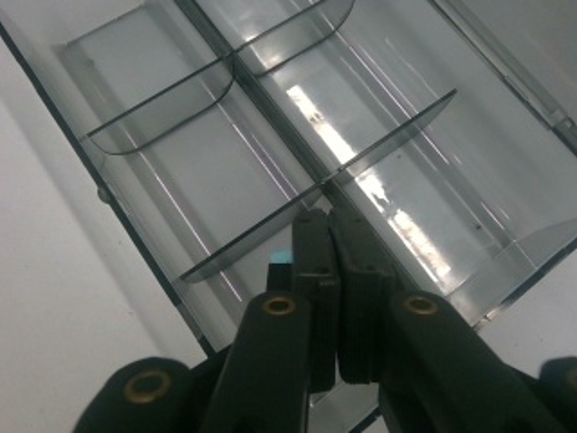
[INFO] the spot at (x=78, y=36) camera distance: 171 millimeters
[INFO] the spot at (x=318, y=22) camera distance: 161 millimeters
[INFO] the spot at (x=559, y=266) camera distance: 158 millimeters
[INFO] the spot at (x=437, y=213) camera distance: 159 millimeters
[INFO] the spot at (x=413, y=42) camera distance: 174 millimeters
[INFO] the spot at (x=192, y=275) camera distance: 126 millimeters
